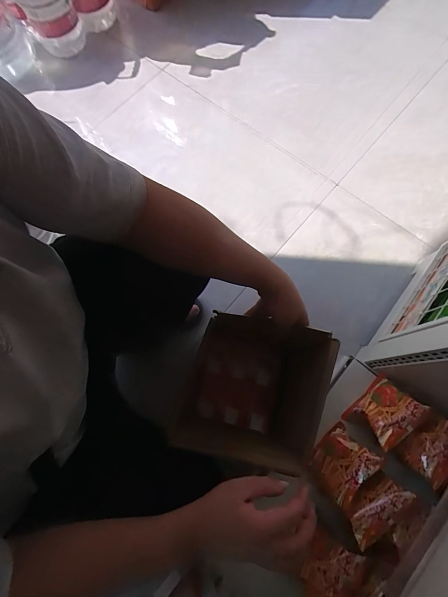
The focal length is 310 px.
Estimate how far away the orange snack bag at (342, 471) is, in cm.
63.9
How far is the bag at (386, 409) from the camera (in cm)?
67.0
